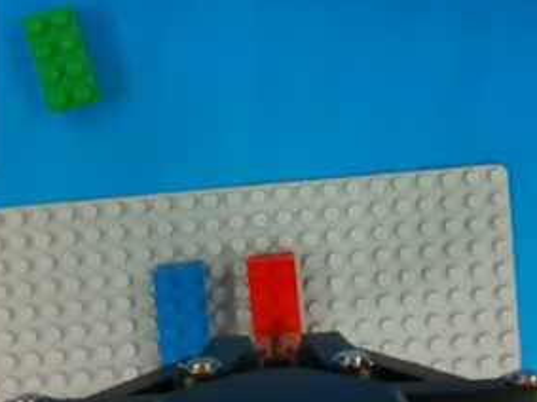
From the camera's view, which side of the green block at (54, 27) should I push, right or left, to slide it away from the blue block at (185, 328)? right
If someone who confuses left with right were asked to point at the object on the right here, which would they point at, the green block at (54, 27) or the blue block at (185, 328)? the green block
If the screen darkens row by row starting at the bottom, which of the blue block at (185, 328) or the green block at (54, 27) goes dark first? the blue block
